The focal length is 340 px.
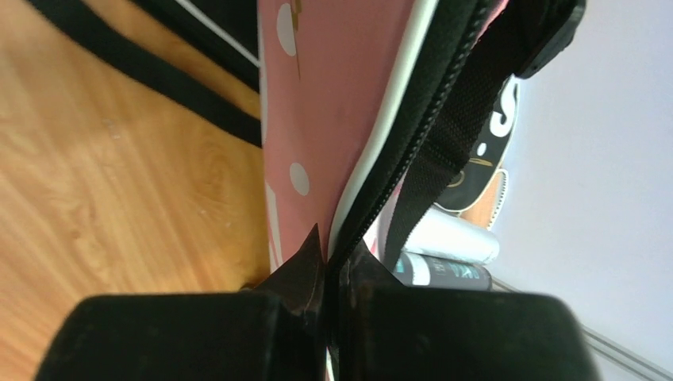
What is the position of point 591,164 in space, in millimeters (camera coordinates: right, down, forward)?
(445, -41, 579)

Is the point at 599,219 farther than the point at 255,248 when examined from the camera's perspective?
Yes

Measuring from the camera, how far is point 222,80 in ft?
0.73

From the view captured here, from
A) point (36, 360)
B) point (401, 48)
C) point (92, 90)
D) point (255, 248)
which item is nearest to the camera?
point (401, 48)

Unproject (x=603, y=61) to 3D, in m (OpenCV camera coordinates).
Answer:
(0.402, -0.189, 0.501)

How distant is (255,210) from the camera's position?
0.945 feet

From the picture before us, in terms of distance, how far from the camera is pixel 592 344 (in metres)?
0.72

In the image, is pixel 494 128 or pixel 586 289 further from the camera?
pixel 586 289

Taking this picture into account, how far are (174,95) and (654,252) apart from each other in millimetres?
761

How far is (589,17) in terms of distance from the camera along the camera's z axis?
488 mm

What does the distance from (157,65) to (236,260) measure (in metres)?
0.17

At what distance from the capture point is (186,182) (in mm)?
235

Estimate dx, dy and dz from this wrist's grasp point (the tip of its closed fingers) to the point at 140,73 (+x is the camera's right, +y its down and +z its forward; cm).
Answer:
(-10.2, -8.3, 4.0)

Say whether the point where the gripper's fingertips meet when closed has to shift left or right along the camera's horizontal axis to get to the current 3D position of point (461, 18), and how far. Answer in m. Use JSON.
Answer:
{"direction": "right", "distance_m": 0.029}

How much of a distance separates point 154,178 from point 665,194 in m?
0.70

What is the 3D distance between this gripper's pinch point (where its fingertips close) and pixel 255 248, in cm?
17.1

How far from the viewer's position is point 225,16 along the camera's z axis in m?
0.20

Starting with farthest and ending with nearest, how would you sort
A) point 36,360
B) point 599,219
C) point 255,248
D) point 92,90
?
1. point 599,219
2. point 255,248
3. point 36,360
4. point 92,90

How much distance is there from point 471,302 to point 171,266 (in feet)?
0.85

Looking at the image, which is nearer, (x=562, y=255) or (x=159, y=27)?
(x=159, y=27)

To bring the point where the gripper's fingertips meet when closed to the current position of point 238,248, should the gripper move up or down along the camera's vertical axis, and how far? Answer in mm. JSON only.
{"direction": "down", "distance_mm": 33}

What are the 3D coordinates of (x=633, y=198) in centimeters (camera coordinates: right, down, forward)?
(49.8, 1.5, 55.8)

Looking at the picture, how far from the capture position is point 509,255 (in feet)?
2.63

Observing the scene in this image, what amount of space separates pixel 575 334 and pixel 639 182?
69.5 centimetres

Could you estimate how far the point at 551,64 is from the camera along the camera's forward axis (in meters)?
0.55

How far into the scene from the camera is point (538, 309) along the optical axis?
0.03m
